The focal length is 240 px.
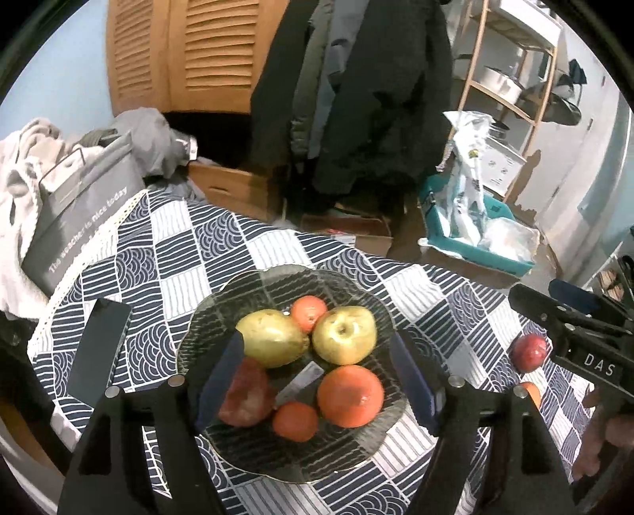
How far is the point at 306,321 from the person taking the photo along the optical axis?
10.62 inches

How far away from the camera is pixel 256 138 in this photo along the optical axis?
1.742 feet

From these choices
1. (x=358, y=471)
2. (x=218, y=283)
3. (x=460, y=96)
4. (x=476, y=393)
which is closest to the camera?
(x=476, y=393)

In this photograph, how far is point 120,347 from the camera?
0.757 feet

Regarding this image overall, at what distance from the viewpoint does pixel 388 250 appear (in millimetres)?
752

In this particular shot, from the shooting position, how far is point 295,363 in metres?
0.271

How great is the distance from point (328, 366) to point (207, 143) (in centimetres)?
89.9

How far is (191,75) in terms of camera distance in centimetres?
48.1

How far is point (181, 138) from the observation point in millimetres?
688

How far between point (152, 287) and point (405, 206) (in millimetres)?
675

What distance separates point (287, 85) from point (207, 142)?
1.680ft

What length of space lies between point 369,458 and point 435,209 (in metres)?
0.522

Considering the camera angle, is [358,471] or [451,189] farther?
[451,189]

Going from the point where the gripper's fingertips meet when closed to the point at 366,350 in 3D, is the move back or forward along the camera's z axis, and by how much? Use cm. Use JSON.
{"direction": "forward", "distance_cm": 10.4}

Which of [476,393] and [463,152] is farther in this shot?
[463,152]

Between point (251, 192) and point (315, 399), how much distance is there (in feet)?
2.285

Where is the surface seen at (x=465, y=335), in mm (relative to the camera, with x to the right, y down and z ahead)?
(229, 105, 310)

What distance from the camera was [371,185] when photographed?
0.644 m

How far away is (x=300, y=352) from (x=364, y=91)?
0.455 metres

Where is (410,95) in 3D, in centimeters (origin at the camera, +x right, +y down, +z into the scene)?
(21.3, -38.4, 41.3)

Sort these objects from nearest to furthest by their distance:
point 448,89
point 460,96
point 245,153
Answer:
point 448,89
point 460,96
point 245,153

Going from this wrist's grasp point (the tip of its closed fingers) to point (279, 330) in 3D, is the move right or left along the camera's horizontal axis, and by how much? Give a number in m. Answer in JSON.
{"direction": "left", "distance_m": 0.036}

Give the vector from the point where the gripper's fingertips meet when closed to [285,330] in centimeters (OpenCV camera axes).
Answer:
(-3.0, 2.9, 10.8)

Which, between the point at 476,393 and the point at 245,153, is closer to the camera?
the point at 476,393

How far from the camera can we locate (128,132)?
12.42 inches

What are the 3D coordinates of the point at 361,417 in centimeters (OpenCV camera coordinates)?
(4.5, 14.4, 19.8)

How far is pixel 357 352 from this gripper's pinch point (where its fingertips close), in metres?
0.118
